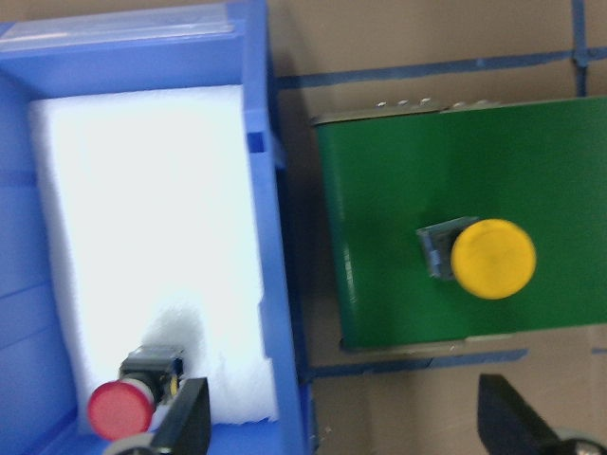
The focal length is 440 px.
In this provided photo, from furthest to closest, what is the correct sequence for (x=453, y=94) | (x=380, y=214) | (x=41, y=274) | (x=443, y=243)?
1. (x=453, y=94)
2. (x=41, y=274)
3. (x=380, y=214)
4. (x=443, y=243)

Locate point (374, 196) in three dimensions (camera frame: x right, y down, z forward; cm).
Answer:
(4.4, -2.1, 28.2)

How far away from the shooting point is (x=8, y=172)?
11.76 inches

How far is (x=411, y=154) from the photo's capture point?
0.28 metres

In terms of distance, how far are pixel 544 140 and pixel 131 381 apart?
0.980 feet

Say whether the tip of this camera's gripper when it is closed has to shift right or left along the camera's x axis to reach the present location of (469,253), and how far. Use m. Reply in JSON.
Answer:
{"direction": "right", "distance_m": 0.075}

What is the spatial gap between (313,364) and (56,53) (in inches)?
11.53

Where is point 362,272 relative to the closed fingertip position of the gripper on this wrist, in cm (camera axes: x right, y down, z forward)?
(2.4, -2.9, 12.6)

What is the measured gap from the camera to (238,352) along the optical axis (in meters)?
0.33

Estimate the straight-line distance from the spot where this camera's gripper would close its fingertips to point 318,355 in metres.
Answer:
0.21

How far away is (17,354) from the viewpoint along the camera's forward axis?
0.29 meters

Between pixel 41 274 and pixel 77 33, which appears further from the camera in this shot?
pixel 41 274

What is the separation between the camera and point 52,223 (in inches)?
12.84

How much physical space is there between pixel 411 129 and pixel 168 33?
166mm

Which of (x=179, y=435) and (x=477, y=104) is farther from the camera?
(x=477, y=104)

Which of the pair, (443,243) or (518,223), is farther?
(518,223)

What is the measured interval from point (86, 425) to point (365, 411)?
0.22 metres

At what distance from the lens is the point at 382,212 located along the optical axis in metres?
0.28

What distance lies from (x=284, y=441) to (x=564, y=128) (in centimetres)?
25.2

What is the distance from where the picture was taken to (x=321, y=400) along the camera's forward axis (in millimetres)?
368

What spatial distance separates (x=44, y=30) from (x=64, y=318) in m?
0.20

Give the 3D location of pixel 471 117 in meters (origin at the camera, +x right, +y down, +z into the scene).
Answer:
(0.105, -0.071, 0.278)

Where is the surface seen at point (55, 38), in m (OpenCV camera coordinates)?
(-0.163, -0.124, 0.285)

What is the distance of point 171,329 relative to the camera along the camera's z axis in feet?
1.09

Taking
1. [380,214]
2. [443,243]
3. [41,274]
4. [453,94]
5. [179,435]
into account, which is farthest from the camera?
[453,94]

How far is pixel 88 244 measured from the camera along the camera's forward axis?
0.33 metres

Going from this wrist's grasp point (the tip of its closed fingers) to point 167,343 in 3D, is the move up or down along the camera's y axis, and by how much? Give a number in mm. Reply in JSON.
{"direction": "down", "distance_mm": 29}
